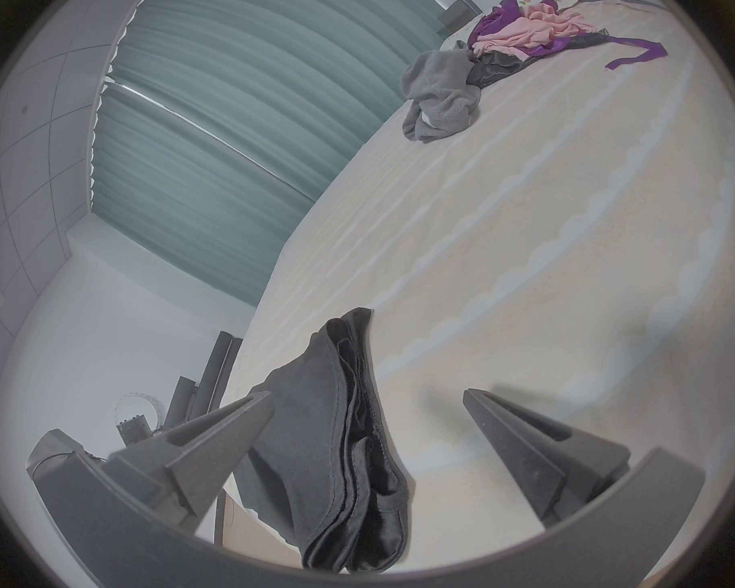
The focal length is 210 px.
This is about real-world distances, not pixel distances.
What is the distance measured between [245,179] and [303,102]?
0.745 metres

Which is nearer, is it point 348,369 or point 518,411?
point 518,411

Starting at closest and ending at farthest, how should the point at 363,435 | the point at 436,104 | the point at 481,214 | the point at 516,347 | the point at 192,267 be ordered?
the point at 516,347 → the point at 363,435 → the point at 481,214 → the point at 436,104 → the point at 192,267

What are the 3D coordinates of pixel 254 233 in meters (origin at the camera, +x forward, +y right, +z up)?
(1.754, -1.053, 0.557)

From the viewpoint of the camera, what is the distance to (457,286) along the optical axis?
0.503 feet

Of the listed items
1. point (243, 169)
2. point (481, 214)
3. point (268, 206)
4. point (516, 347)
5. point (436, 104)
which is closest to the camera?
point (516, 347)

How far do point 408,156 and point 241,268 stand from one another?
2204 mm

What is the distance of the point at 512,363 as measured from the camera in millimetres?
99

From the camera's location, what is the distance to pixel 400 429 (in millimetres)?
131

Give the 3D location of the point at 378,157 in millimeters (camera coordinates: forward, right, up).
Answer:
(572, 36, 418)

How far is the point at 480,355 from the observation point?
0.116 m

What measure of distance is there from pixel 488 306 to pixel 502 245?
0.049 m

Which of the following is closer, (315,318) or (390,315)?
(390,315)

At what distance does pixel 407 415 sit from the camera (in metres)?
0.133

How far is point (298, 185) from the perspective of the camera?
4.836 feet

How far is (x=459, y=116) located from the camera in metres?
0.234

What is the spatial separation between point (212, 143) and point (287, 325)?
1714 mm

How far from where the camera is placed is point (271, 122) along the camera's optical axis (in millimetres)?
1108

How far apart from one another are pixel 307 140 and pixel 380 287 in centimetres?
153.2

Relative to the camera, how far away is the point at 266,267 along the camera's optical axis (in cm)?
205.2

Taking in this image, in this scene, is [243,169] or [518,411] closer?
[518,411]

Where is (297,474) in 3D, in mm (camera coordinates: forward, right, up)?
(161, -68, -178)

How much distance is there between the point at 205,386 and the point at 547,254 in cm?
245.1
